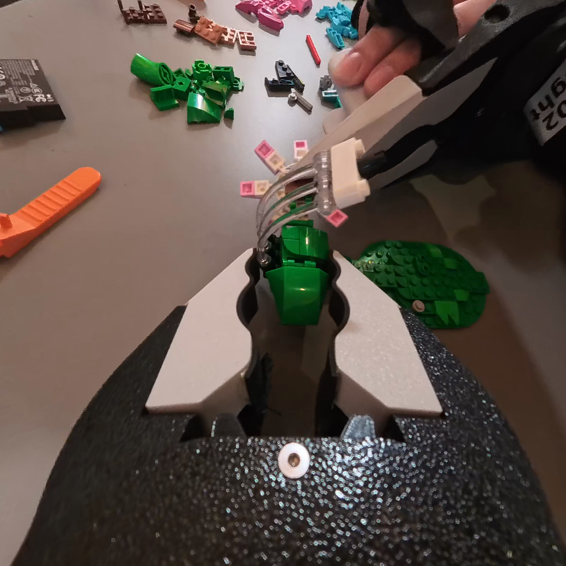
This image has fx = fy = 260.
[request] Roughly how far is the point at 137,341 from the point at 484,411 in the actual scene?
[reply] about 14.5 cm
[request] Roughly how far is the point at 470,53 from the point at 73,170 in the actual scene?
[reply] about 22.1 cm
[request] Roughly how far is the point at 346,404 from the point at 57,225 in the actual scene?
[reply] about 18.2 cm
